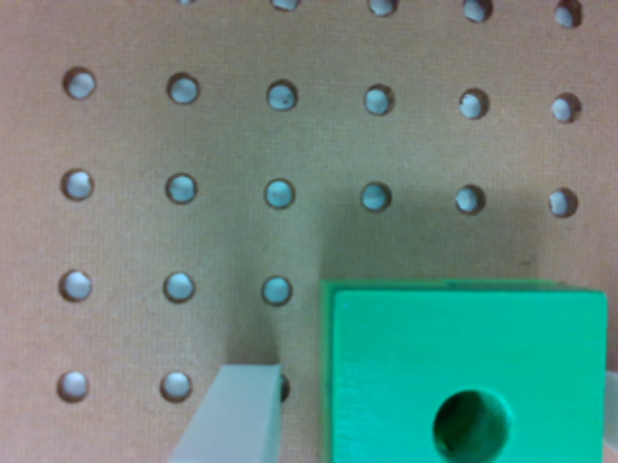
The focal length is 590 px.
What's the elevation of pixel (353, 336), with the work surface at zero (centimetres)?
Approximately 3.1 cm
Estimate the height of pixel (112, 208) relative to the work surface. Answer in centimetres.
Approximately 0.0 cm
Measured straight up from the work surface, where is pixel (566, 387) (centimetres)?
Approximately 3.1 cm
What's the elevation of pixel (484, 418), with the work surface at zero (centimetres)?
Approximately 2.0 cm
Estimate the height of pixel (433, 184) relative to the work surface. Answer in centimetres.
Approximately 0.0 cm
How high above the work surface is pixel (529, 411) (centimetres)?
Approximately 3.1 cm
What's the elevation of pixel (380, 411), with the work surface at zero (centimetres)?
Approximately 3.1 cm
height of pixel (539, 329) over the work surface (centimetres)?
Approximately 3.1 cm
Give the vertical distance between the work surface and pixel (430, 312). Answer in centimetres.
Approximately 3.1 cm
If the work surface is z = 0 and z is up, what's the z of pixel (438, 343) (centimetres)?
Approximately 3.1 cm
